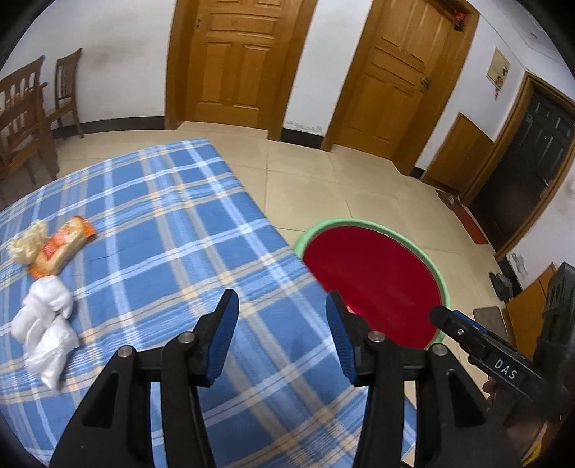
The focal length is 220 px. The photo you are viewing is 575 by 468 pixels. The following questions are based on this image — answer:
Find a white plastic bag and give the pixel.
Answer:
[45,328]

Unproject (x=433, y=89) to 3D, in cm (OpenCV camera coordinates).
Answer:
(137.4, -137.7, 134.7)

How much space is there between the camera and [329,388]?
0.498ft

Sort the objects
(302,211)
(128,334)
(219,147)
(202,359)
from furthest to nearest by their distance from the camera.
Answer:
(219,147), (302,211), (128,334), (202,359)

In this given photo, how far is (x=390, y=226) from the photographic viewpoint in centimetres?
129.1

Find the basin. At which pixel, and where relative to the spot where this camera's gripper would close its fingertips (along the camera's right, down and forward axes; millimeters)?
[373,284], offset (180, 59, 288)

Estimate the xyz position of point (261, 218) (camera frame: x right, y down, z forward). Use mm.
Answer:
(-28, -24, 263)

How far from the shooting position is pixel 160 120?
1.44 meters

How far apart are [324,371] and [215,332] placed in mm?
127

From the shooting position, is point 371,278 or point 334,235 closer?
point 334,235

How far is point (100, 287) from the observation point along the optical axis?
0.16 meters

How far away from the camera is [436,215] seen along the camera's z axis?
5.278 feet

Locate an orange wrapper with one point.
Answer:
(62,248)

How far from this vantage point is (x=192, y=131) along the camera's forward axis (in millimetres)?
1546

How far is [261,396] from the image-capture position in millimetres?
139

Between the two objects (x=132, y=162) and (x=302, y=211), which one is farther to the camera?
(x=302, y=211)

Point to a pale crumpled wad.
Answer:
[27,241]

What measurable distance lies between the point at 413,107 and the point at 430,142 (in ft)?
1.28

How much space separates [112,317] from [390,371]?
0.21 meters

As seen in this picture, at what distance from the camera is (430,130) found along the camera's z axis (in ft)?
5.00

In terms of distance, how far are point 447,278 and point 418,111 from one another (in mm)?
1597
